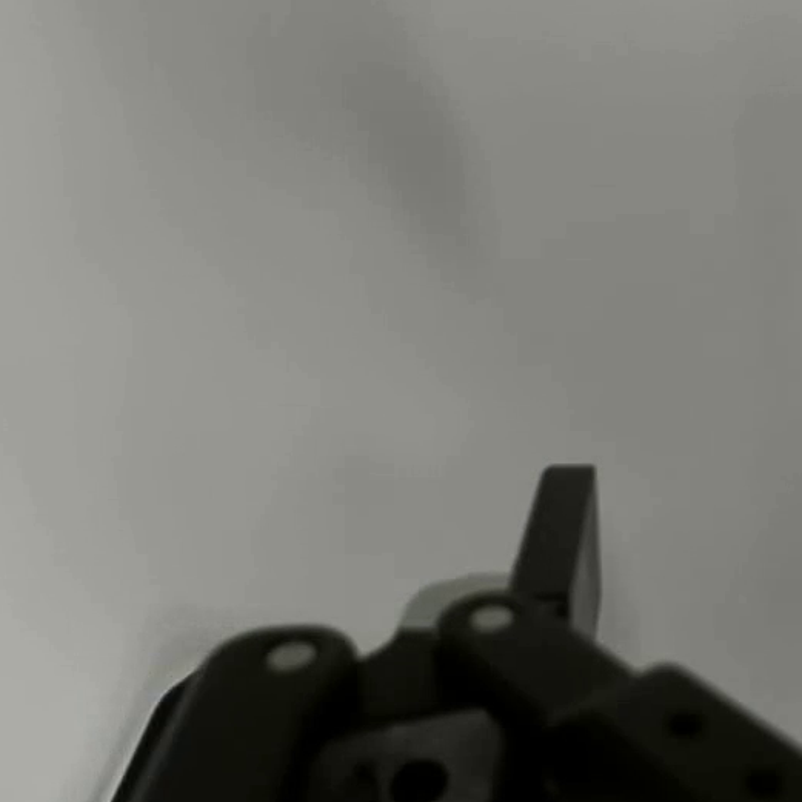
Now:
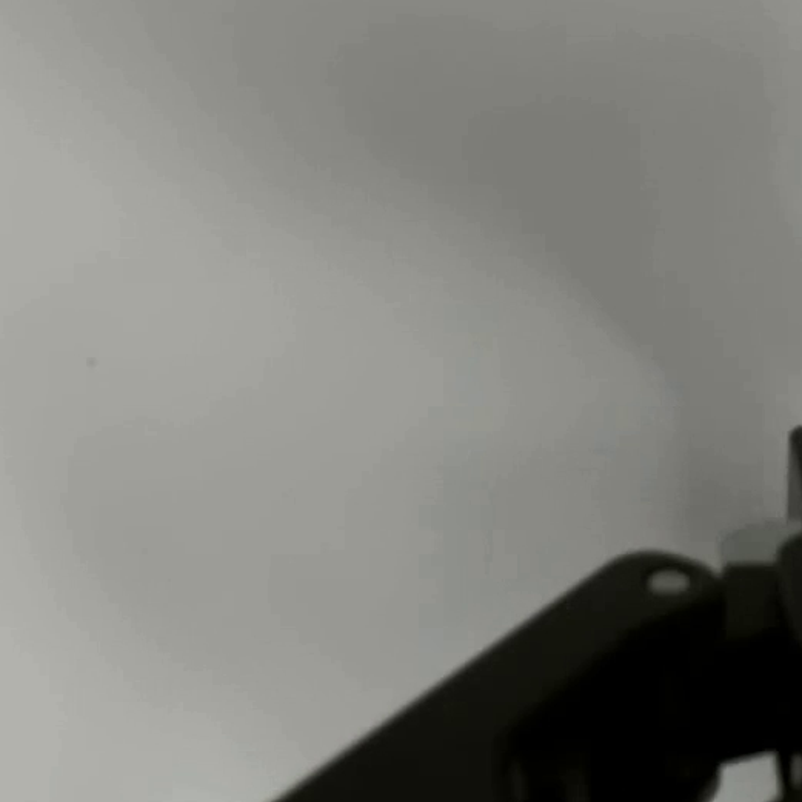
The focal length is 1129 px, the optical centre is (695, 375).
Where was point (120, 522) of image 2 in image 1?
out of view
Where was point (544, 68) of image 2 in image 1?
out of view
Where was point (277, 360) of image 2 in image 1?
out of view
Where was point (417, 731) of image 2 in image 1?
on the gripper
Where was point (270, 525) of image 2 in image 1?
out of view
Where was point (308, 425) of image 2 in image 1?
out of view
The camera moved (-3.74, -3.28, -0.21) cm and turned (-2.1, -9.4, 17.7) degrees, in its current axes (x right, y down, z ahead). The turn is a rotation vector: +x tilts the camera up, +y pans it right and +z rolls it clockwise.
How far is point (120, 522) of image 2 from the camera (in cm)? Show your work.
In image 1: out of view, so can't triangulate
Estimated depth ~ 22.0 cm
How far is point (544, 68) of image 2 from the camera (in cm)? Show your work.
In image 1: out of view, so can't triangulate
Estimated depth ~ 19.0 cm
